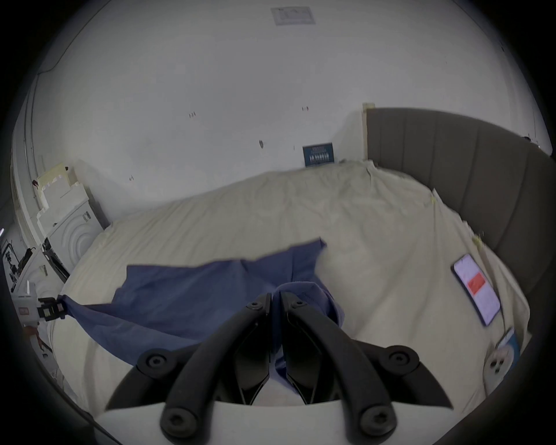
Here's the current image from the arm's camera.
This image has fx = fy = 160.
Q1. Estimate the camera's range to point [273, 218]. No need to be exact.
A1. 49 cm

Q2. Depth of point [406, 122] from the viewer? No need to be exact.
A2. 40 cm

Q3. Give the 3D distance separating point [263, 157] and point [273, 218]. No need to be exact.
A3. 53 cm

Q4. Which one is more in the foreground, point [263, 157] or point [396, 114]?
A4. Point [396, 114]

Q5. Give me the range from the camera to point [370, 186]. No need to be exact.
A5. 52 cm

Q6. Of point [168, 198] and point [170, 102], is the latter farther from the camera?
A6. No

